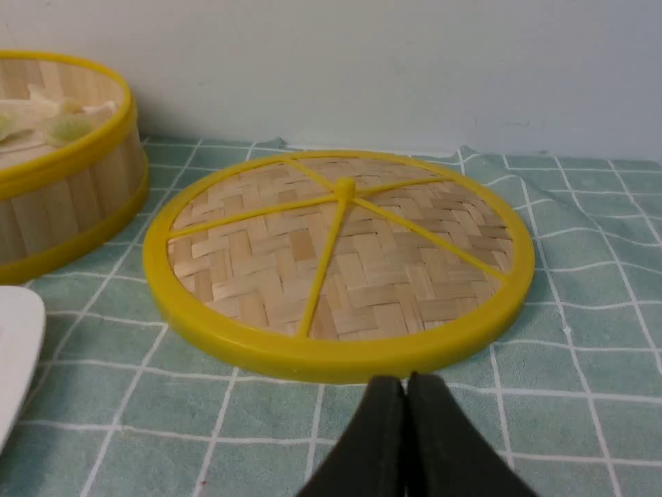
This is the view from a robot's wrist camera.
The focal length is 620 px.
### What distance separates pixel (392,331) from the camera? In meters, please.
0.324 m

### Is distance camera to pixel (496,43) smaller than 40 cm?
No

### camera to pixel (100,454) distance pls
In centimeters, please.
28.2 cm

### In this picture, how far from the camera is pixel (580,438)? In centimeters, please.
29.4 cm

